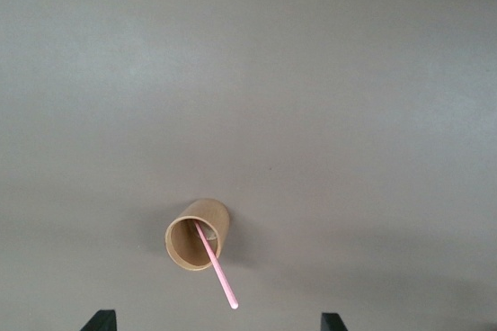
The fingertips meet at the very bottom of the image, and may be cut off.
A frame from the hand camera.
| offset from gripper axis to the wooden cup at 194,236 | 69mm left and 59mm down |
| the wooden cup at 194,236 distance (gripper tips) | 426mm |
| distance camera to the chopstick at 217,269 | 469mm |
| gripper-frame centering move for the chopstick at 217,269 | 23mm left and 77mm down |
